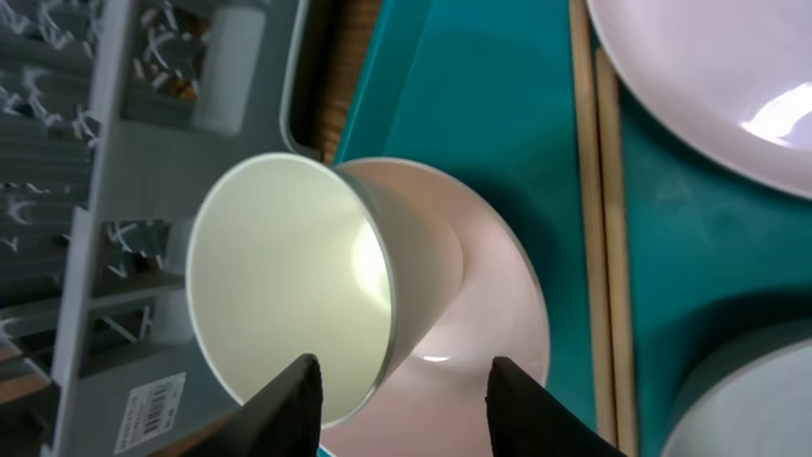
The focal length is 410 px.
I need to move sideways to line up with the white plate seen at (421, 419), and the move is 7 mm to the right.
Relative to my fingers, the teal tray seen at (463, 108) is on my right.
Along the tool axis, the white plate seen at (421, 419) sits beyond the tool tip by 43 mm.
To line the gripper up with the teal tray seen at (463, 108) in its own frame, it must move 43 mm up.
In the gripper's forward direction, the gap from the tips to the teal tray seen at (463, 108) measures 116 mm.
